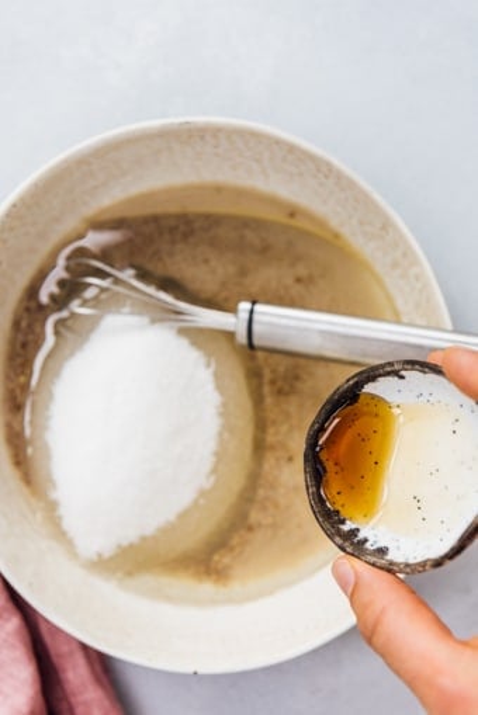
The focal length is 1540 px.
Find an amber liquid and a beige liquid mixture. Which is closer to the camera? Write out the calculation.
Amber liquid: at (359, 457), depth ≈ 53.4 cm
Beige liquid mixture: at (249, 384), depth ≈ 63.4 cm
Compare the depths: 53.4 < 63.4
Closer to the camera: amber liquid
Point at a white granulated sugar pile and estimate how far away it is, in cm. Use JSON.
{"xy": [131, 433], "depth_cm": 61.1}
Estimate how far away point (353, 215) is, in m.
0.609
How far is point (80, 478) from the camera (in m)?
0.617
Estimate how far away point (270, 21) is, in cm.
62.2
